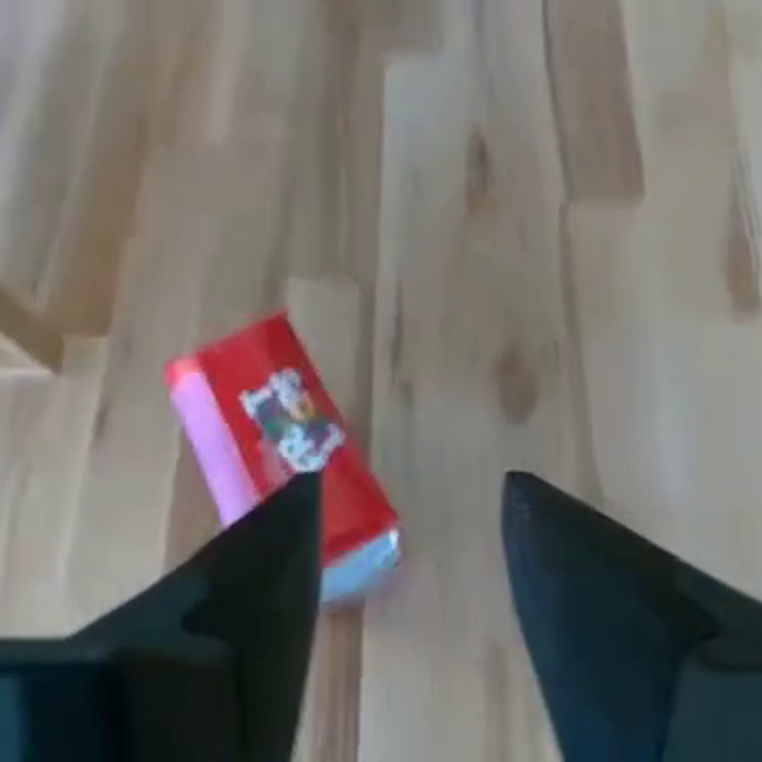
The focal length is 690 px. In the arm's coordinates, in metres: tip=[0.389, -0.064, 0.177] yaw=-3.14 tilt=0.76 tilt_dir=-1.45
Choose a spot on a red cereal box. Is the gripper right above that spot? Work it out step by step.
Red cereal box: at (263, 424)
Where the gripper would land: (439, 613)
Error right in the picture ≈ -0.044 m
Error up in the picture ≈ 0.038 m
Picture right, in the arm's axes = (cos(yaw), sin(yaw)) = (cos(-3.14), sin(-3.14)) = (-1.000, -0.002)
Picture up, in the arm's axes = (-sin(yaw), cos(yaw)) = (0.002, -1.000)
Move = error right × picture right + error up × picture up = -0.044 × (-1.000, -0.002) + 0.038 × (0.002, -1.000) = (0.044, -0.038) m
Target = tip + move = (0.389, -0.064) + (0.044, -0.038) = (0.433, -0.102) m
Distance to move = √(0.044² + (-0.038)²) = 0.058 m
Lined up (within 0.02 m)? 0.058 ≥ 0.02, so no
